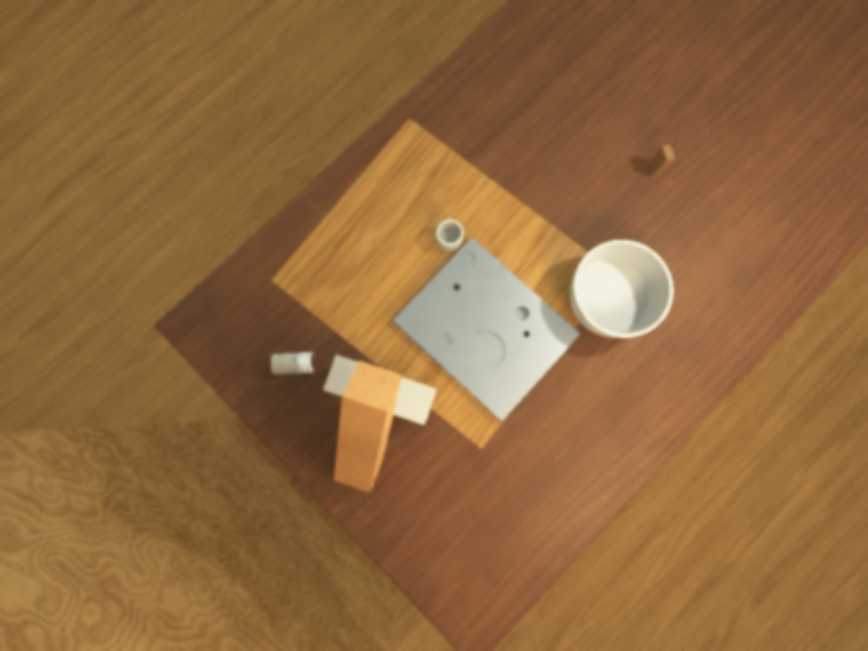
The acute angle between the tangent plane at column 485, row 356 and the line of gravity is 90°.
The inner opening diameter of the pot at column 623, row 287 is 11.4 cm.
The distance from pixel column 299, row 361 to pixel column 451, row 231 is 26.1 cm.
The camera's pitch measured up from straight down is 8°.
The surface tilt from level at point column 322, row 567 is 90°.
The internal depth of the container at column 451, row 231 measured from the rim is 2.1 cm.
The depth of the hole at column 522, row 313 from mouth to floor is 1.0 cm.
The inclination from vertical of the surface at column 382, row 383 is 58°.
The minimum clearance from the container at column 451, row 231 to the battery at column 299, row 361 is 21.7 cm.
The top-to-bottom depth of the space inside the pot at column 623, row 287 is 5.4 cm.
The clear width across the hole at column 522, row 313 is 1.9 cm.
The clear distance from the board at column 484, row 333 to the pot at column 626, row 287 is 1.1 cm.
